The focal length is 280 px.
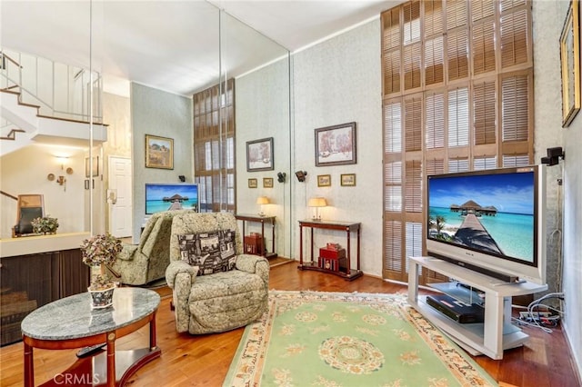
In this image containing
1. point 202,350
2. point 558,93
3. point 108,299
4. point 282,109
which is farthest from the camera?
point 282,109

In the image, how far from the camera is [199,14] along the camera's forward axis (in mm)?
3818

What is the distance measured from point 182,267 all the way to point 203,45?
322 centimetres

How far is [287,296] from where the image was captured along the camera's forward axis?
3.34 m

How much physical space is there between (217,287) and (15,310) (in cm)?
180

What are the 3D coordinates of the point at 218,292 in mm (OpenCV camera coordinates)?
(-625, 860, 2408)

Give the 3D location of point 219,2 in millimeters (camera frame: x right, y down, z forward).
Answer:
(-982, -2632, 3832)

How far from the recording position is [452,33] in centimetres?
336

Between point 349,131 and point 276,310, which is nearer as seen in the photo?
point 276,310

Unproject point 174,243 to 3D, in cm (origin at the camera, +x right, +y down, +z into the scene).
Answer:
(-115, 50, 275)

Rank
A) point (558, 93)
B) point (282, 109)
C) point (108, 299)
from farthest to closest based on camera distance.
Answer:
point (282, 109)
point (558, 93)
point (108, 299)

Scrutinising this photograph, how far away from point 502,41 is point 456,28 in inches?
21.4

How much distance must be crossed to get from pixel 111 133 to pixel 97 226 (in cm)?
107

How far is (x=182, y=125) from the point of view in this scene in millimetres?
3934

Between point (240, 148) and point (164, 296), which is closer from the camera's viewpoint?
point (164, 296)

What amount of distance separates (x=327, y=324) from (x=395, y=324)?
2.05 ft

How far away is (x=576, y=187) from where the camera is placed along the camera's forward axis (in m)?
2.02

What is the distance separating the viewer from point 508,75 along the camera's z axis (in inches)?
117

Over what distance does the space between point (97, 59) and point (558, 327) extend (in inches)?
211

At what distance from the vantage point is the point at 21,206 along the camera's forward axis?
2.61 m

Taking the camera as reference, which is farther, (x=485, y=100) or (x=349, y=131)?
(x=349, y=131)

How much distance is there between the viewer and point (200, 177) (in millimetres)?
4023

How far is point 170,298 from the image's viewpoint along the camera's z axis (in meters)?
3.38
